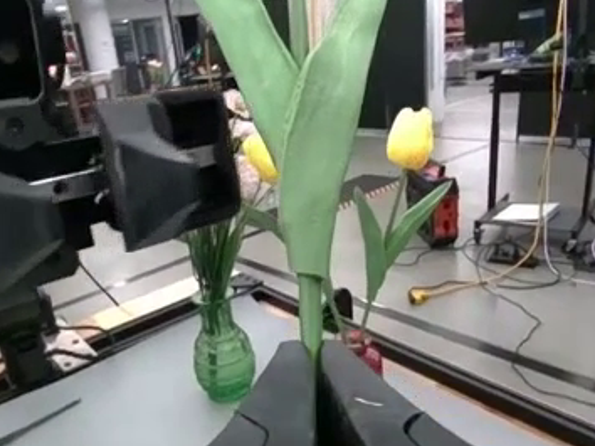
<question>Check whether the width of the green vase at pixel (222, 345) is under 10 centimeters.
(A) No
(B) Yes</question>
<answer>B</answer>
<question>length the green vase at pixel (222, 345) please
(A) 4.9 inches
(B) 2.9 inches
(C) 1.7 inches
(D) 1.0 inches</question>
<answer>A</answer>
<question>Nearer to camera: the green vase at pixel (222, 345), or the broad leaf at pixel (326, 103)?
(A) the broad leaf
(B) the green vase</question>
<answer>A</answer>
